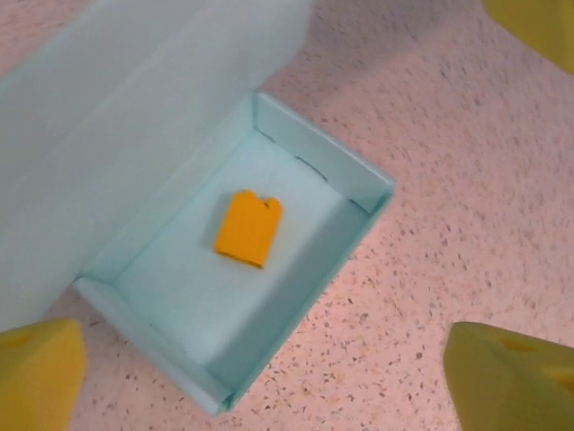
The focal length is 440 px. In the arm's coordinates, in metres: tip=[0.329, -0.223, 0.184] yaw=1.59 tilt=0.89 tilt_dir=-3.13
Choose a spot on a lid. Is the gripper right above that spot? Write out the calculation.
Lid: at (74, 141)
Going straight down, the gripper lands at: (262, 364)
Offset right in the picture ≈ -0.065 m
Offset up in the picture ≈ 0.068 m
Picture right, in the arm's axes = (cos(yaw), sin(yaw)) = (cos(1.59), sin(1.59)) = (-0.019, 1.000)
Picture up, in the arm's axes = (-sin(yaw), cos(yaw)) = (-1.000, -0.019)
Move = offset right · picture right + offset up · picture up = -0.065 · (-0.019, 1.000) + 0.068 · (-1.000, -0.019) = (-0.067, -0.066) m
Goal = tip + move = (0.329, -0.223) + (-0.067, -0.066) = (0.262, -0.289) m
Distance to move = √((-0.067)² + (-0.066)²) = 0.094 m
Lined up (within 0.02 m)? 0.094 ≥ 0.02, so no
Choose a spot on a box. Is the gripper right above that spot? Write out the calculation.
Box: at (92, 172)
Going straight down, the gripper lands at: (262, 364)
Offset right in the picture ≈ -0.068 m
Offset up in the picture ≈ 0.068 m
Picture right, in the arm's axes = (cos(yaw), sin(yaw)) = (cos(1.59), sin(1.59)) = (-0.019, 1.000)
Picture up, in the arm's axes = (-sin(yaw), cos(yaw)) = (-1.000, -0.019)
Move = offset right · picture right + offset up · picture up = -0.068 · (-0.019, 1.000) + 0.068 · (-1.000, -0.019) = (-0.067, -0.069) m
Goal = tip + move = (0.329, -0.223) + (-0.067, -0.069) = (0.262, -0.292) m
Distance to move = √((-0.067)² + (-0.069)²) = 0.096 m
Lined up (within 0.02 m)? 0.096 ≥ 0.02, so no
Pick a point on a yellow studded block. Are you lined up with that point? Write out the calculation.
Yellow studded block: at (250, 225)
Going straight down, the gripper lands at: (262, 364)
Offset right in the picture ≈ -0.008 m
Offset up in the picture ≈ 0.078 m
Picture right, in the arm's axes = (cos(yaw), sin(yaw)) = (cos(1.59), sin(1.59)) = (-0.019, 1.000)
Picture up, in the arm's axes = (-sin(yaw), cos(yaw)) = (-1.000, -0.019)
Move = offset right · picture right + offset up · picture up = -0.008 · (-0.019, 1.000) + 0.078 · (-1.000, -0.019) = (-0.078, -0.009) m
Goal = tip + move = (0.329, -0.223) + (-0.078, -0.009) = (0.251, -0.232) m
Distance to move = √((-0.078)² + (-0.009)²) = 0.079 m
Lined up (within 0.02 m)? 0.079 ≥ 0.02, so no
